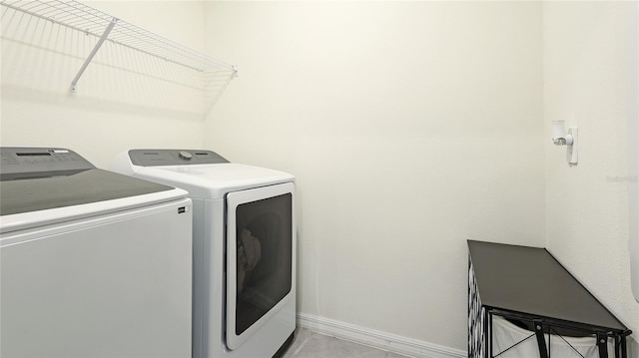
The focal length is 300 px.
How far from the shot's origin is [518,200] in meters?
1.52

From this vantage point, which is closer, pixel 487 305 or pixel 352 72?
pixel 487 305

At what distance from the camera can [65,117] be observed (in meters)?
1.50

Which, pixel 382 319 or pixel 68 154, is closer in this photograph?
pixel 68 154

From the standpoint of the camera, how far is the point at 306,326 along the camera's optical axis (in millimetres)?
2033

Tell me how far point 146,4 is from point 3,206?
1.61m

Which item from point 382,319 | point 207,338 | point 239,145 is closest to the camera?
point 207,338

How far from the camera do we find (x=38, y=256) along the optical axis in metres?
0.69

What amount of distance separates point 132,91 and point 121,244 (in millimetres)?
1329

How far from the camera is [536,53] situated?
1468mm

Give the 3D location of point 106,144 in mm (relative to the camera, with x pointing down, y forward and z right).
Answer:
(-194, 1688, -1182)

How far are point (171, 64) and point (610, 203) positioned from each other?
2.37 metres

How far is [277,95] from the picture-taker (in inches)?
82.0

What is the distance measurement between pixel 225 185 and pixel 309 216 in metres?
0.86

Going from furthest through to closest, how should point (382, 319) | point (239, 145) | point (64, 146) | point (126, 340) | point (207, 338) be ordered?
point (239, 145) → point (382, 319) → point (64, 146) → point (207, 338) → point (126, 340)

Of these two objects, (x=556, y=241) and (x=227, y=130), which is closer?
(x=556, y=241)

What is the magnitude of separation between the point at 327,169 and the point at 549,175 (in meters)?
1.15

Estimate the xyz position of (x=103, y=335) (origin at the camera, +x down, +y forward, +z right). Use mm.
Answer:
(422, 819, -582)

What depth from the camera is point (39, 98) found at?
141 centimetres

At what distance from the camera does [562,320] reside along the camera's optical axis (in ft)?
2.74

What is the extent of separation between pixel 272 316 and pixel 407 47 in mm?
1665

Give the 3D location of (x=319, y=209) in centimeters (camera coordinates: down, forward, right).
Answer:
(20, 199, 0)

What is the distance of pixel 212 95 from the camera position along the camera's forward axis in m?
2.33
